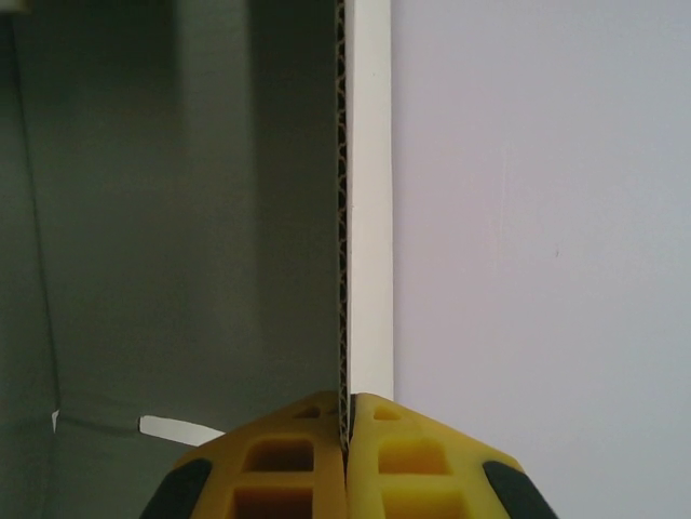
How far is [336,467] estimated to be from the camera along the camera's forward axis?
0.208ft

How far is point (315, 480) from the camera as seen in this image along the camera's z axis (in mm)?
60

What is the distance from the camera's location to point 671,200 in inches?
14.99

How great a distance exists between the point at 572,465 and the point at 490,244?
0.269m

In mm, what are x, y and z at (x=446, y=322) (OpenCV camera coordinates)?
(117, 76, 502)

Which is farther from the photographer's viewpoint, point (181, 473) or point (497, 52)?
point (497, 52)

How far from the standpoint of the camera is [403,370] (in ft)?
1.777

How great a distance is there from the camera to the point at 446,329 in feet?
1.654

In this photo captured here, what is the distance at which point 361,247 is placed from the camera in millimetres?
409

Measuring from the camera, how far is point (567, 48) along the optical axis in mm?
389

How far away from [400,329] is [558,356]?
0.593 ft

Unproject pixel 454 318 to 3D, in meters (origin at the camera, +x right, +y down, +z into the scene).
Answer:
(0.125, 0.070, 0.497)

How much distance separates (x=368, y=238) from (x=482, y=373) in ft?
0.719

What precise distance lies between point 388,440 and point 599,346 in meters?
0.445

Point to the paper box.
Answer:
(194,216)

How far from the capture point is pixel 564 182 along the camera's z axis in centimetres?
41.4

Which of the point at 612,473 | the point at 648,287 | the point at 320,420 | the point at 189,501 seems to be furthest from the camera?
the point at 612,473

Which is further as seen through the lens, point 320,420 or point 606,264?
point 606,264
